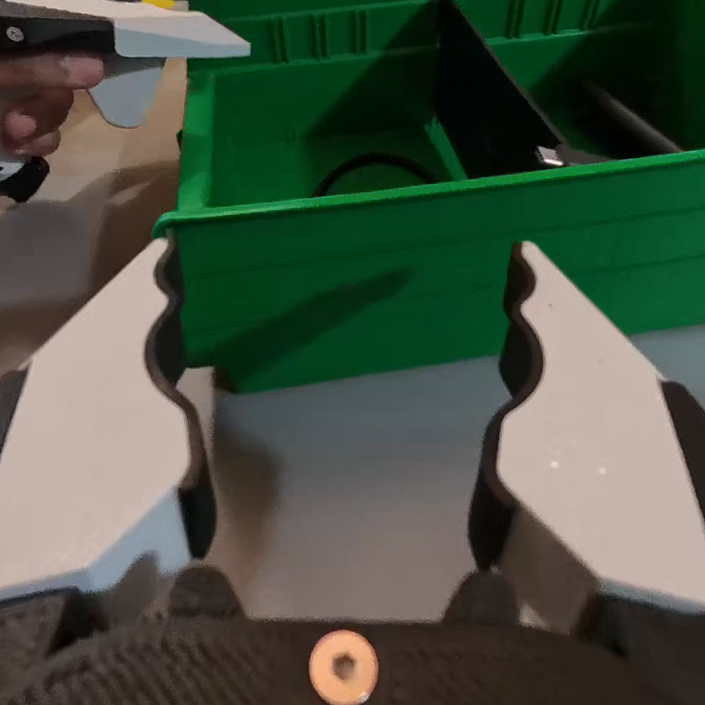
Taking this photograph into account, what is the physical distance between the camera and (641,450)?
0.257 ft

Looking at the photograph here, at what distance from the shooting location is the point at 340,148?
1.093 feet

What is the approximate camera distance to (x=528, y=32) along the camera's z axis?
0.306 m

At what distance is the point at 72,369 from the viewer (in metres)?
0.089

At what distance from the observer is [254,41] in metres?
0.285

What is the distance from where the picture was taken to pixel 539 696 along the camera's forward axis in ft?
0.173

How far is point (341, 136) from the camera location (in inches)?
13.33
